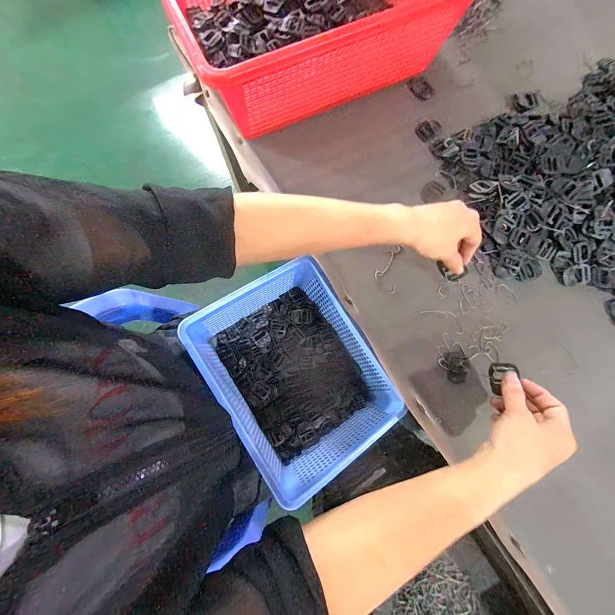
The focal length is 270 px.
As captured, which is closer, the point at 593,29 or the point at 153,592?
the point at 153,592

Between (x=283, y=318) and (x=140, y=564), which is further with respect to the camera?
(x=283, y=318)

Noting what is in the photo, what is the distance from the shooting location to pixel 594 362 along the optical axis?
37.9cm

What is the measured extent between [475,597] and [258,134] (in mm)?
862

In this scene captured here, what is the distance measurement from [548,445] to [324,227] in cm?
29.7

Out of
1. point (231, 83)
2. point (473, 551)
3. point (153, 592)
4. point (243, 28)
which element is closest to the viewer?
point (153, 592)

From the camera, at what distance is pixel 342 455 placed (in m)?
0.40

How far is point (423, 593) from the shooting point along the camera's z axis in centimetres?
46.6

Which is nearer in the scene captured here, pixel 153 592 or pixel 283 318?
pixel 153 592

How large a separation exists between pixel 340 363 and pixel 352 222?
0.936 feet

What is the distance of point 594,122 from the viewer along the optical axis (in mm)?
416

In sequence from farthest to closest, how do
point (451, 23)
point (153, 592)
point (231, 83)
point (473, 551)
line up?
point (473, 551), point (451, 23), point (231, 83), point (153, 592)

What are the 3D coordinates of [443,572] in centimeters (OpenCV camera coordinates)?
(24.2, 47.1, 47.9)

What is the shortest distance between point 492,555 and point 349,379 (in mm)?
381

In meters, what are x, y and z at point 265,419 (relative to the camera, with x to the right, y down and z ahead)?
(-0.070, 0.186, 0.447)

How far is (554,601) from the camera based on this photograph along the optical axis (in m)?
0.33

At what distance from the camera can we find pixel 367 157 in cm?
42.1

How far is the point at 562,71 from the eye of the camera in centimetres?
46.2

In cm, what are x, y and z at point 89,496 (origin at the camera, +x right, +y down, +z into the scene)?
(-13.5, 11.7, 16.6)

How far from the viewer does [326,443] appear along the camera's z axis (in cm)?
44.8

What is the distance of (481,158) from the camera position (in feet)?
1.35

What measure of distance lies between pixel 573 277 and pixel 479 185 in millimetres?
187

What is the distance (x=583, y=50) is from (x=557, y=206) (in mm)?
335
